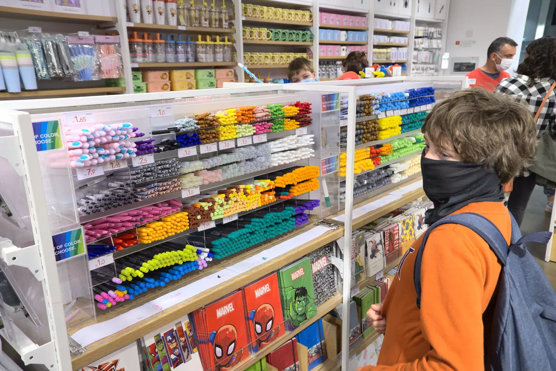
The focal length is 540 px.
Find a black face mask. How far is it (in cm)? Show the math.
Pixel: (457, 186)
Edge pixels: (422, 186), (501, 185)
Size in pixels = √((501 - 422)² + (186 - 185)²) = 79 px
Actual size ≈ 17.5 cm
Distance from the camera = focal length · actual size / size in pixels = 540 · 17.5 / 79 = 119.6 cm
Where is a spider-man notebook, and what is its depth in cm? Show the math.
Pixel: (263, 312)
Edge pixels: (262, 347), (264, 277)
Size in pixels = √((264 - 262)² + (347 - 277)²) = 70 px
Actual size ≈ 21.0 cm
Distance from the camera = focal length · actual size / size in pixels = 540 · 21.0 / 70 = 162.0 cm
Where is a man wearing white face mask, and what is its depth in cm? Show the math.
Pixel: (495, 64)
Edge pixels: (480, 87), (511, 39)
Size in pixels = √((511 - 480)² + (87 - 39)²) = 57 px
Actual size ≈ 32.7 cm
Distance from the camera = focal length · actual size / size in pixels = 540 · 32.7 / 57 = 309.8 cm
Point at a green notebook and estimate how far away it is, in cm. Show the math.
Pixel: (297, 293)
Edge pixels: (296, 328), (298, 260)
Size in pixels = √((298 - 296)² + (328 - 260)²) = 68 px
Actual size ≈ 21.3 cm
Distance from the camera = focal length · actual size / size in pixels = 540 · 21.3 / 68 = 169.1 cm
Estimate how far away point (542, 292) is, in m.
1.189
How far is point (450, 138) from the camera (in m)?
1.189
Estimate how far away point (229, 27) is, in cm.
334.1
